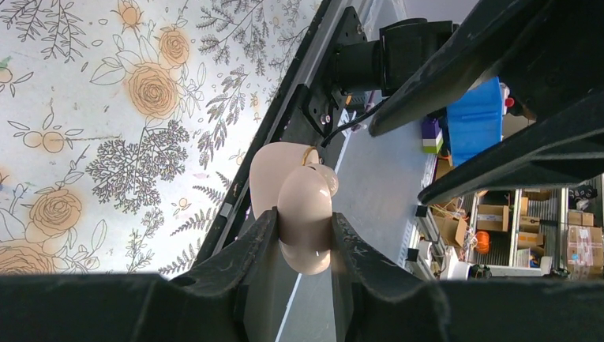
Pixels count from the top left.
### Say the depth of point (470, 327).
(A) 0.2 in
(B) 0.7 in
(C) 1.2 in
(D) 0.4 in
C

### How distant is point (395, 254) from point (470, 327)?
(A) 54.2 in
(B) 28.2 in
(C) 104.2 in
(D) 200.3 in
B

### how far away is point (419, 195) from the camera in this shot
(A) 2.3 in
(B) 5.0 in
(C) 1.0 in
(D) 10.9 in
B

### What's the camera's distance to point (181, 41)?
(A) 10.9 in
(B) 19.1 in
A

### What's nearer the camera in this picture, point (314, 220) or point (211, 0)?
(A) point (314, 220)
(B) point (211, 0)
A

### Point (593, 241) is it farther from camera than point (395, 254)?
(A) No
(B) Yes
B

